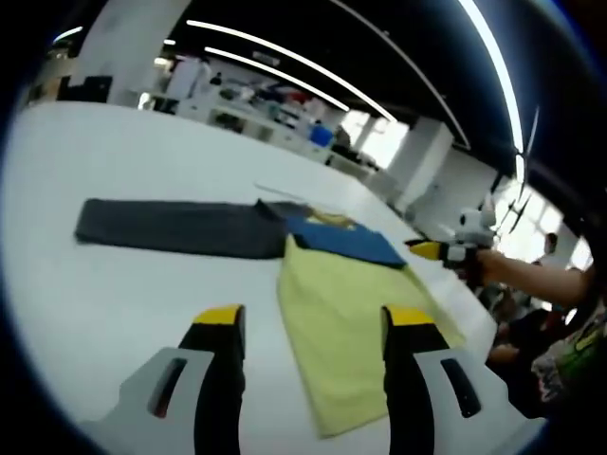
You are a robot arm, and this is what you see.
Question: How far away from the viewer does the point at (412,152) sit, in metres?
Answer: 3.964 metres

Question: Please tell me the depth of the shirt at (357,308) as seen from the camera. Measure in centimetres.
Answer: 25.7 centimetres

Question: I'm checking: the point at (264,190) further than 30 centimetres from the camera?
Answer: Yes

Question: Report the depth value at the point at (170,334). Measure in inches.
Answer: 4.6 inches

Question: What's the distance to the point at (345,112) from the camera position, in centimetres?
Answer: 630.6 centimetres

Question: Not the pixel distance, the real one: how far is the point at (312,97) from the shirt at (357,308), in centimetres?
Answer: 705.2 centimetres

